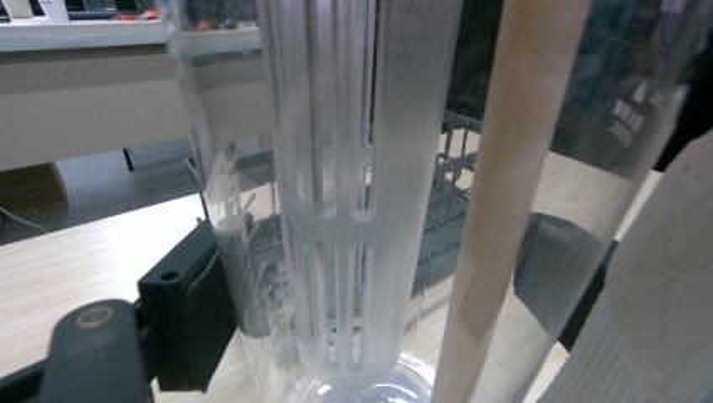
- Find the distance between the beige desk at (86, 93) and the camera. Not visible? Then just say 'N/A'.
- Seen from the camera, the beige desk at (86, 93) lies at a depth of 124.0 cm.
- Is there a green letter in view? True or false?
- False
